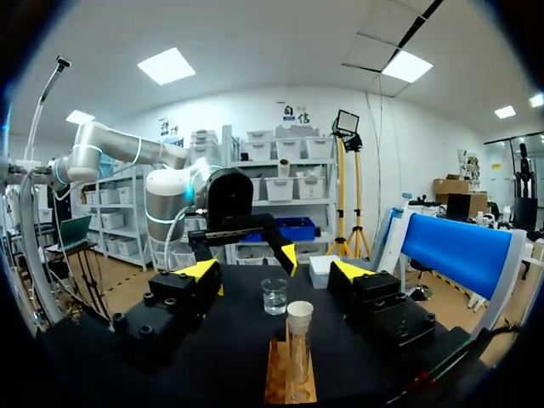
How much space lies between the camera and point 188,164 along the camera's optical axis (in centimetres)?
195.5

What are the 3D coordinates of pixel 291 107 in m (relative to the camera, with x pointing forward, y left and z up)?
(2.315, -0.218, 1.299)

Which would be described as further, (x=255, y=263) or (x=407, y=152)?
(x=407, y=152)

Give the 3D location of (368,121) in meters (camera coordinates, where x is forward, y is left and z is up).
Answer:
(2.282, -1.405, 1.166)

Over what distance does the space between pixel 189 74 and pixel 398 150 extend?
3213 mm

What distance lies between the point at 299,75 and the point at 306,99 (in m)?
0.385

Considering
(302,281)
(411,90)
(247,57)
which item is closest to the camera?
(302,281)

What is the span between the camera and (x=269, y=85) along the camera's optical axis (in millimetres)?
2294

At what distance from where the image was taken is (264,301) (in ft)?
1.305

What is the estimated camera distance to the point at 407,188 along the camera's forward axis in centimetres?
230.6

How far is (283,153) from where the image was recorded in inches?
73.61

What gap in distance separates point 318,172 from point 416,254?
1.540 metres

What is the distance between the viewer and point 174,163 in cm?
63.4

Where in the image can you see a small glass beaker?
(274, 296)

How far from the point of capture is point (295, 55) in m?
1.596

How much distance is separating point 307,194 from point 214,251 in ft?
4.216

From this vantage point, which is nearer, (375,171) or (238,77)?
(238,77)

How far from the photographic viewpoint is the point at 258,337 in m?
0.303
